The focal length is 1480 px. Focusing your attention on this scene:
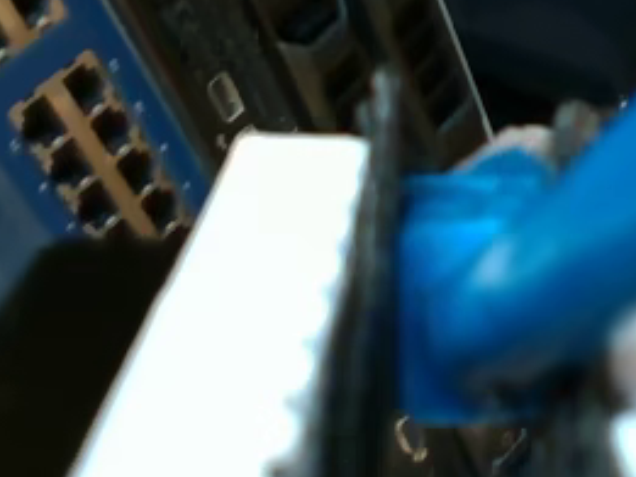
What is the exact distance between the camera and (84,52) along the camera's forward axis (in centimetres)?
37.0

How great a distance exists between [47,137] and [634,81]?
320 mm

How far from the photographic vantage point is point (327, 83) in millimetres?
410

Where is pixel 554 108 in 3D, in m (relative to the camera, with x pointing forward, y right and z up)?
(0.676, 0.108, 0.060)

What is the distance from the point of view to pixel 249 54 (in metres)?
0.39

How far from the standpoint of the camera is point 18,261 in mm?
427

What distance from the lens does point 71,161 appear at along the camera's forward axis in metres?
0.38

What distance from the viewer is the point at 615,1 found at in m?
0.59

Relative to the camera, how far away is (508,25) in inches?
26.25

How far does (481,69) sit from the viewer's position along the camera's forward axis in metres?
0.71

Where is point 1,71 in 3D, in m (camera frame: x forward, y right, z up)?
(0.359, -0.073, 0.039)

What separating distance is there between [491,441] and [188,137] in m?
0.18

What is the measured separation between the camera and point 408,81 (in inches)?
16.84

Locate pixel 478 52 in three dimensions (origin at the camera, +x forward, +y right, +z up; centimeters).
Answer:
(70.1, 7.6, 8.9)

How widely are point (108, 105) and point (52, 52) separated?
0.87 inches
